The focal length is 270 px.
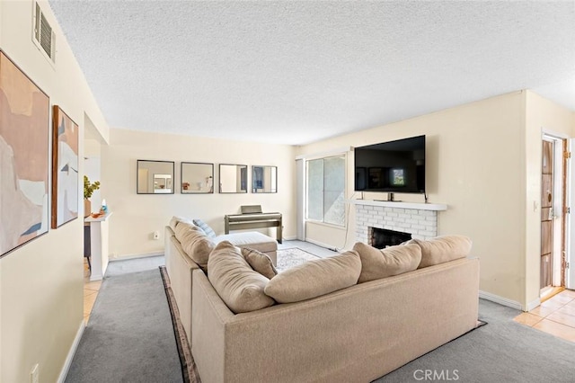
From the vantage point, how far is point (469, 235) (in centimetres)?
324

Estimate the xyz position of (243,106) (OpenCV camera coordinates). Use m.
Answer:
(-0.55, -1.07, 3.39)

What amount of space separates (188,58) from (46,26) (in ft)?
2.88

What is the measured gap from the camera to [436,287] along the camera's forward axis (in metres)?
1.98

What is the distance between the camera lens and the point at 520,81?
257 centimetres

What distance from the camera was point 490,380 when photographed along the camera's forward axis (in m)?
1.74

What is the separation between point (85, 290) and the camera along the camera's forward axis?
10.6 feet

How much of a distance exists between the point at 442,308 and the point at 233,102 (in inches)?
116

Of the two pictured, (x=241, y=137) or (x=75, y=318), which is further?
(x=241, y=137)

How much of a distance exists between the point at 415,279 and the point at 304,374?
99 centimetres

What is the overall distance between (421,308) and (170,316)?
2219 millimetres

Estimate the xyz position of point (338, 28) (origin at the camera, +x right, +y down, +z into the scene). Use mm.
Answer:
(329, -1056, 1743)

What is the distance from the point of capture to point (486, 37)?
1832 millimetres

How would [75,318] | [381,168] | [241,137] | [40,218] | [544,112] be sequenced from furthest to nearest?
[241,137] → [381,168] → [544,112] → [75,318] → [40,218]

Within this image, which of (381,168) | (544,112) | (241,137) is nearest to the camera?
(544,112)

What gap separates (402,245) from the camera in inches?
81.5

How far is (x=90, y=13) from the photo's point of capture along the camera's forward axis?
63.7 inches

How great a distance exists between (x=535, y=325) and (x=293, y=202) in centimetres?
458

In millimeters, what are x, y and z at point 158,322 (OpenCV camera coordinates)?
(-1190, 1207, 2486)

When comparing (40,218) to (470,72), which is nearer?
(40,218)

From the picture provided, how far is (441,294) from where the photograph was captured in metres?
2.02

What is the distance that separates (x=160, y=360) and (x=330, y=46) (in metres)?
2.59
